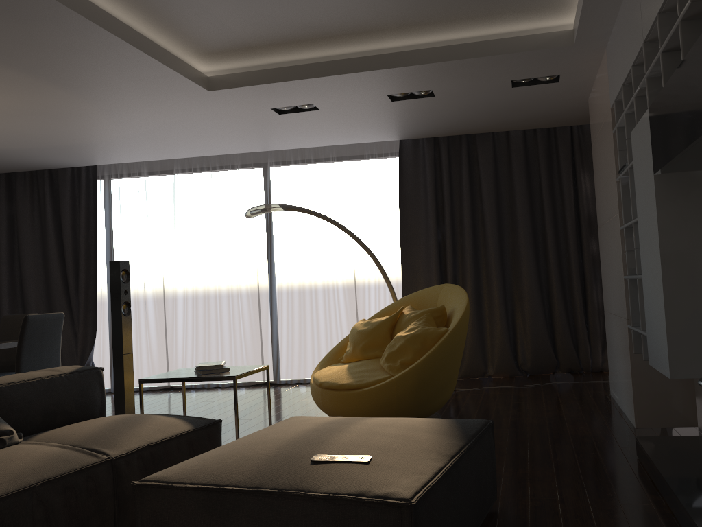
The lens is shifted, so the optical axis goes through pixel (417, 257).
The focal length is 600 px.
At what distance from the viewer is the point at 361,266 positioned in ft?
21.9

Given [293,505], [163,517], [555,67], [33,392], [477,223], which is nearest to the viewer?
[293,505]

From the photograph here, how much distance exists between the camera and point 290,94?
455cm

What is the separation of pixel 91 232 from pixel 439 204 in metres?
3.94

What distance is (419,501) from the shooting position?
180 centimetres

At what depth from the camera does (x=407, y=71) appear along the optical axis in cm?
421

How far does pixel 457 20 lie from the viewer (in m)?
3.89

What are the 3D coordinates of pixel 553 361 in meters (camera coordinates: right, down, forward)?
(1.40, 1.07, 6.22)

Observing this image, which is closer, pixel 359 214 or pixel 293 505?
pixel 293 505

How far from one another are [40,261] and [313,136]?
11.9 feet

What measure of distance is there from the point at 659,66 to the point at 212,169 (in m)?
5.31

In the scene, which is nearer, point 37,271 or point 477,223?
point 477,223

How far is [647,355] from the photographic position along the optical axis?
3.44 meters

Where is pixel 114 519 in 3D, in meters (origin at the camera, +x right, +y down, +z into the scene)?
(-1.21, 1.05, 2.41)

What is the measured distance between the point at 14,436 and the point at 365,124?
3.79 meters

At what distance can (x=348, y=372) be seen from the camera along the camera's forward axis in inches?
168

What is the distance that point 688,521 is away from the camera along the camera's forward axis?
7.28ft

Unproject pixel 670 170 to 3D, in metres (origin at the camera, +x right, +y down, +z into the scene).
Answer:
(1.16, -0.40, 2.76)

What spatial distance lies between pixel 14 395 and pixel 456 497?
2.21 metres

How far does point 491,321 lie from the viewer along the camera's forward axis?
20.4 feet

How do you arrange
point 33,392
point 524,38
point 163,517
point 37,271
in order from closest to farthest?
point 163,517 < point 33,392 < point 524,38 < point 37,271

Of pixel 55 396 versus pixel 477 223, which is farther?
pixel 477 223

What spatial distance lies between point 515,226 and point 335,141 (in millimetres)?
2018
